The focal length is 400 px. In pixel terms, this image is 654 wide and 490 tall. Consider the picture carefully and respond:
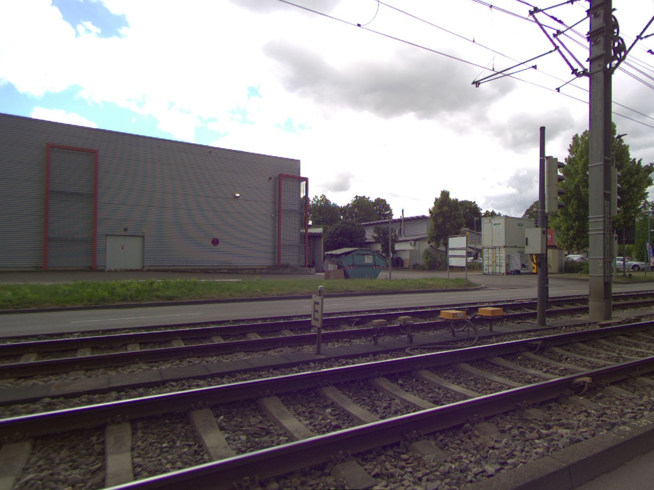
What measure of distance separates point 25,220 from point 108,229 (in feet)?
14.2

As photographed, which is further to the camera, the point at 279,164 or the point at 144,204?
the point at 279,164

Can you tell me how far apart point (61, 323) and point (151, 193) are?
21263 mm

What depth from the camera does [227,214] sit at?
32.0m

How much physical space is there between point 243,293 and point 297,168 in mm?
21202

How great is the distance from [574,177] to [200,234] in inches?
1123

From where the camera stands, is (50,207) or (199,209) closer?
(50,207)

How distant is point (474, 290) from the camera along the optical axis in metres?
17.5

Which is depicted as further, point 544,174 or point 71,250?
point 71,250

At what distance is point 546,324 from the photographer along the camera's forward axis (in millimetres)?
7614

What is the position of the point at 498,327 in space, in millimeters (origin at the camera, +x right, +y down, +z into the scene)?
(3174, 1461, 7236)

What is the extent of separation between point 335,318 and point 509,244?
33820 millimetres

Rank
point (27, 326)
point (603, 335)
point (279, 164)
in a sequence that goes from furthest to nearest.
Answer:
point (279, 164), point (27, 326), point (603, 335)

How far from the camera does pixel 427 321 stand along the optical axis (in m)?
7.82

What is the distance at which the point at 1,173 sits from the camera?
2518cm

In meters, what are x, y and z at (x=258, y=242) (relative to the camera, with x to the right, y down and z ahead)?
(-5.52, -0.22, 33.30)

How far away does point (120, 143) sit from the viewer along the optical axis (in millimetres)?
28396

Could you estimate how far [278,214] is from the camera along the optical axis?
33.5 meters

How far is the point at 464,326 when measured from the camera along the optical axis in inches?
294

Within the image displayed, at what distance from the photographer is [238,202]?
32427 mm

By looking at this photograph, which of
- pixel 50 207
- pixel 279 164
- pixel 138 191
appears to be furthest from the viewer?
pixel 279 164

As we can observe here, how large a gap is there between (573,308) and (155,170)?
90.8ft

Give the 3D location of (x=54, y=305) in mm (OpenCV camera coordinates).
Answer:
(-8175, 1761, 12666)
